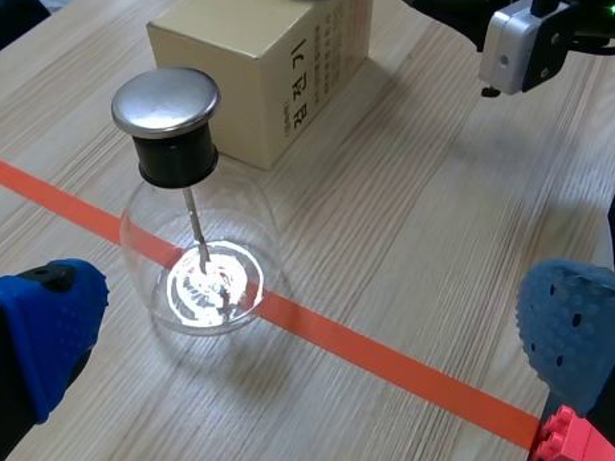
Measured from the camera, the closer of pixel 574,86 and the flask located at 199,252 is the flask located at 199,252.
The range from the camera to pixel 52,223 is 38.9 centimeters.
Of the pair pixel 260,306 and pixel 335,163, the one farther out is pixel 335,163.
Pixel 390,413 is at a depth of 29.5 centimeters.
Weighing pixel 70,289 against pixel 355,269 for camera distance, the nearer is pixel 70,289.
The actual distance between pixel 574,86 and the flask located at 199,252 is close to 36.3 centimeters.
